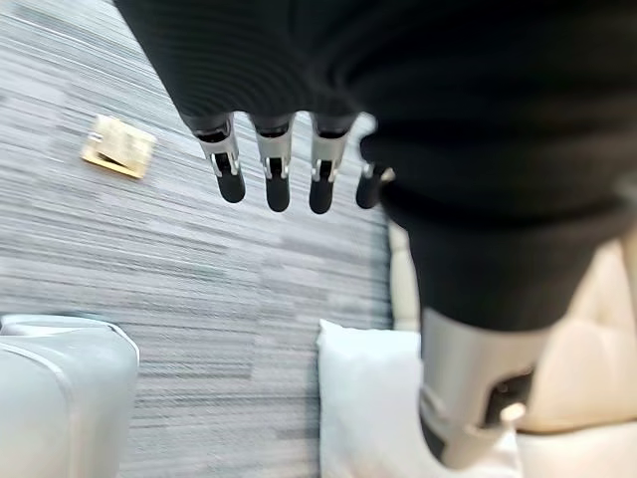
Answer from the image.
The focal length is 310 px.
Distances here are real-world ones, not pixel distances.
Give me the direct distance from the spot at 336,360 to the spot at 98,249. 52.6 cm
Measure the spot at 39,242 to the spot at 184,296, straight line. 23.9 cm
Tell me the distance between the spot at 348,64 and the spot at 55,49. 78.5 cm
